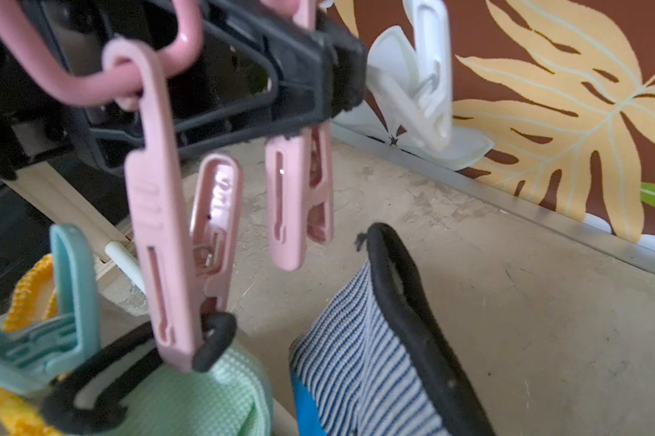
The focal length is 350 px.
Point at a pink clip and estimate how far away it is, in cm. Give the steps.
Position in the image: (185, 255)
Endpoints: (129, 209), (241, 189)
Size in the image = sqrt((241 - 129)**2 + (209 - 189)**2) = 114 px
Real size ~ 2.7 cm
Depth = focal length * real size / size in the image = 350 * 2.7 / 114 = 8.3 cm
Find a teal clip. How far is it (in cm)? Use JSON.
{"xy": [20, 358], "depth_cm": 8.3}
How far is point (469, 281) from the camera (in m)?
0.282
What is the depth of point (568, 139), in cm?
28.0
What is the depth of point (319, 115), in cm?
8.6
